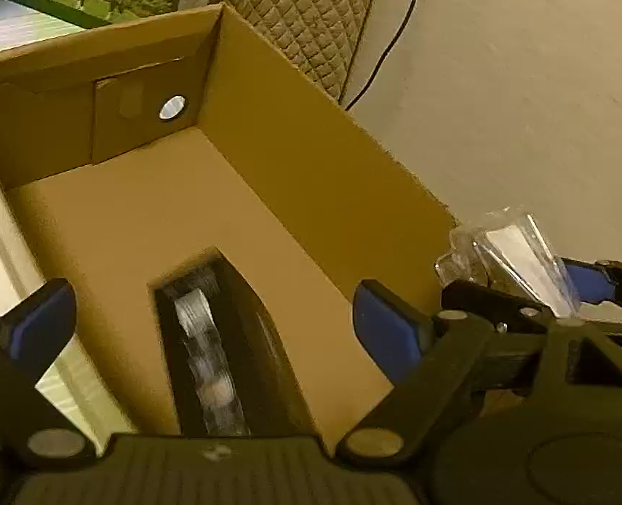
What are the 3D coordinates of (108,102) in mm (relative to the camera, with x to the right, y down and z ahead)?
(-145, -106, 361)

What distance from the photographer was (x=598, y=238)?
0.73 metres

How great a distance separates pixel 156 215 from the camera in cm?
40.2

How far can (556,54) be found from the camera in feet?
2.23

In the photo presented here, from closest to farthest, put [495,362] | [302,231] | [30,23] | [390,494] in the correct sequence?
[390,494], [495,362], [302,231], [30,23]

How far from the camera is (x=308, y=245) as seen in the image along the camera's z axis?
1.395ft

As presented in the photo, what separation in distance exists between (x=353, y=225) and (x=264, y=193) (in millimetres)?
96

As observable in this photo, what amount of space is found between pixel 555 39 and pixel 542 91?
79mm

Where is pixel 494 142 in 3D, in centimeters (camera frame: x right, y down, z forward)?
(29.6, -16.3, 82.3)

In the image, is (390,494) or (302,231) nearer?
(390,494)

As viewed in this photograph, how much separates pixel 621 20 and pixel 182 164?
0.59m

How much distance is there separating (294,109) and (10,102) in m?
0.19

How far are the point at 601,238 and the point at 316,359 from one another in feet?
1.83

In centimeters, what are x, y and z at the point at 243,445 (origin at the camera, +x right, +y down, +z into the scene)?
(-0.8, 2.5, 6.6)

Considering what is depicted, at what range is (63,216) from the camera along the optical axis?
0.37m

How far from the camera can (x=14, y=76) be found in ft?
0.94

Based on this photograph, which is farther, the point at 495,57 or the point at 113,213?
the point at 495,57

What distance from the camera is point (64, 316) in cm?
12.1

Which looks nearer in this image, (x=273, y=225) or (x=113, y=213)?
(x=113, y=213)

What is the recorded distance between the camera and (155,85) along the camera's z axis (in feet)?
1.27

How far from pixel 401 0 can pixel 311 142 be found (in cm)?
60.8

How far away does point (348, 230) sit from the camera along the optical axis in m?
0.38

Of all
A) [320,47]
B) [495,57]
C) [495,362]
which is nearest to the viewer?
[495,362]
